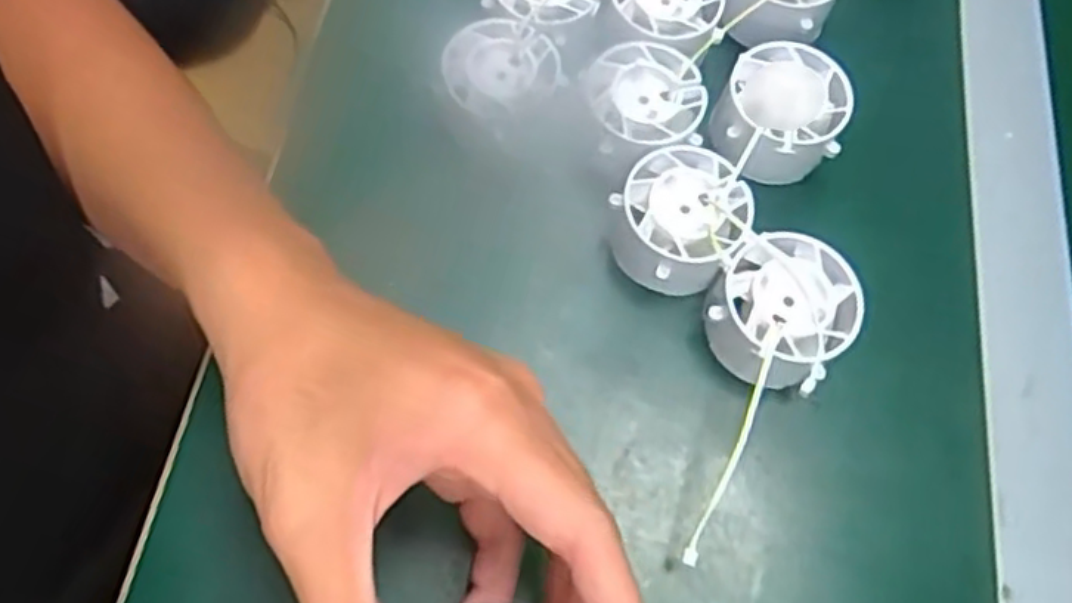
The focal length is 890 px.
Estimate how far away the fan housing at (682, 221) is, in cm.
34.8
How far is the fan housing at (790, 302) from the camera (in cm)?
33.5
